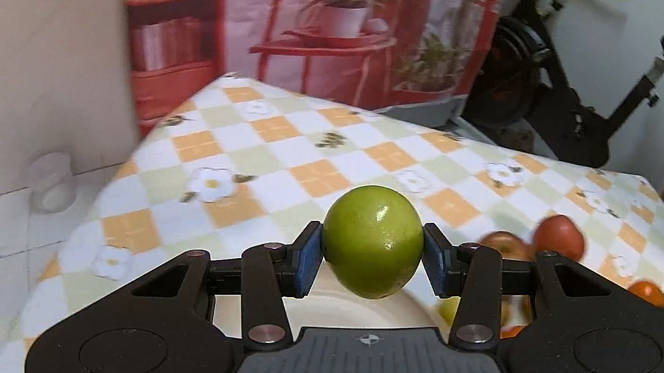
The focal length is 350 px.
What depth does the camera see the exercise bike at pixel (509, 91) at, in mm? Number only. 1409
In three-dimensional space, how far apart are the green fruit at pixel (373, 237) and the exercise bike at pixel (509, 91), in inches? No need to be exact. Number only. 56
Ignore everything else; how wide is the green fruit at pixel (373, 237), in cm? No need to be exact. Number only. 4
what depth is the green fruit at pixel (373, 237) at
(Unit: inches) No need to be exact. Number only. 5
